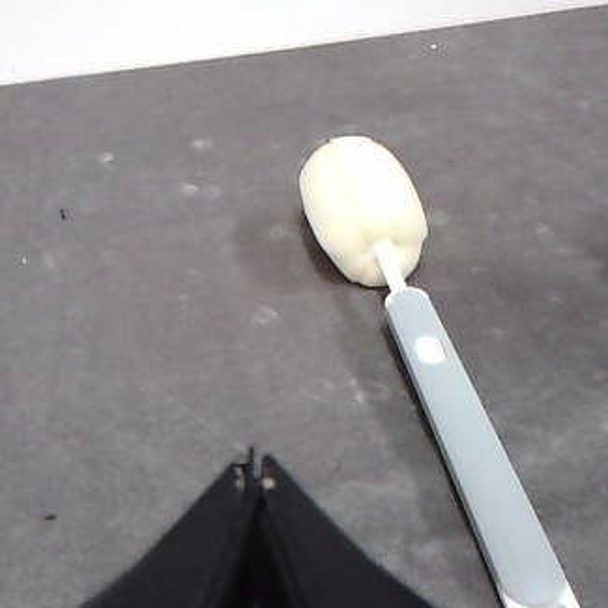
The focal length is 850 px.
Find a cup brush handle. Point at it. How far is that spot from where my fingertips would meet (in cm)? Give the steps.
Where the fingertips would meet: at (260, 517), depth ≈ 12.3 cm
Cup brush handle: at (528, 575), depth ≈ 24.3 cm
Ahead = object depth - fingertip depth = 24.3 - 12.3 = 12.0 cm
Right of the fingertips ≈ 7.7 cm
Down from the fingertips ≈ 4.5 cm
Total distance = sqrt(ahead^2 + right^2 + down^2) = sqrt(12.0^2 + 7.7^2 + 4.5^2) = 15.0 cm
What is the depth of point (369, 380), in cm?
34.3
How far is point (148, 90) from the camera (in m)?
0.68
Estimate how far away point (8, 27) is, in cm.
69.1
